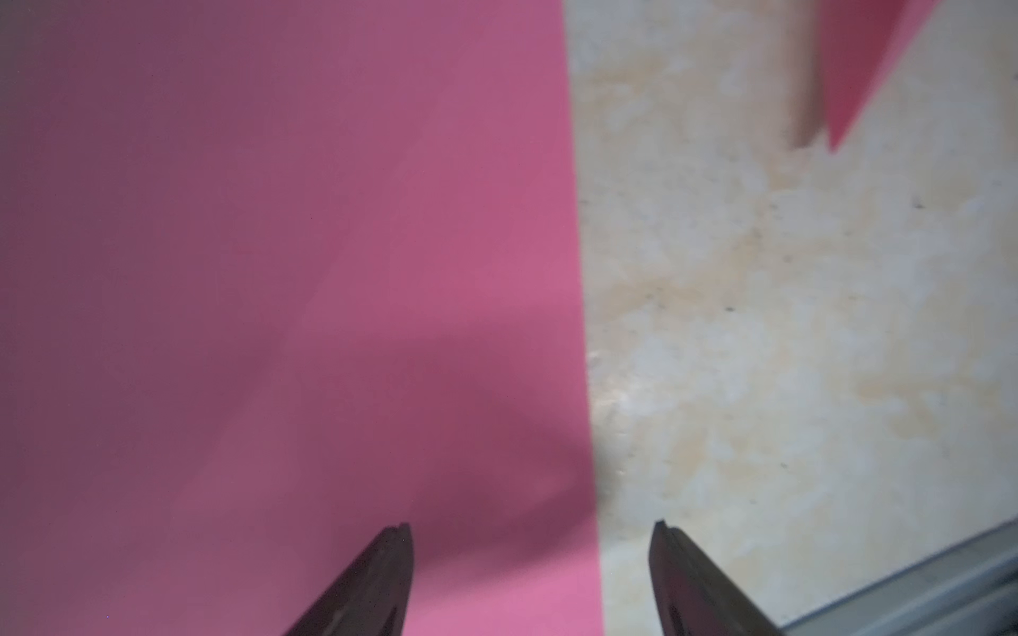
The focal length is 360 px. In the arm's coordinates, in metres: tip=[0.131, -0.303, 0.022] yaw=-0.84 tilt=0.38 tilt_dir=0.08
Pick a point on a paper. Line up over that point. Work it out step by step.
Paper: at (291, 297)
Where the gripper would land: (510, 512)
Error right in the picture ≈ -0.051 m
Error up in the picture ≈ 0.060 m
Picture right, in the arm's axes = (cos(yaw), sin(yaw)) = (cos(-0.84), sin(-0.84)) = (0.667, -0.745)
Picture up, in the arm's axes = (-sin(yaw), cos(yaw)) = (0.745, 0.667)
Move = error right * picture right + error up * picture up = -0.051 * (0.667, -0.745) + 0.060 * (0.745, 0.667) = (0.011, 0.078) m
Goal = tip + move = (0.131, -0.303) + (0.011, 0.078) = (0.142, -0.225) m
Length of the move = sqrt(0.011^2 + 0.078^2) = 0.079 m
Lined up already (within 0.02 m)? 0.079 >= 0.02, so no
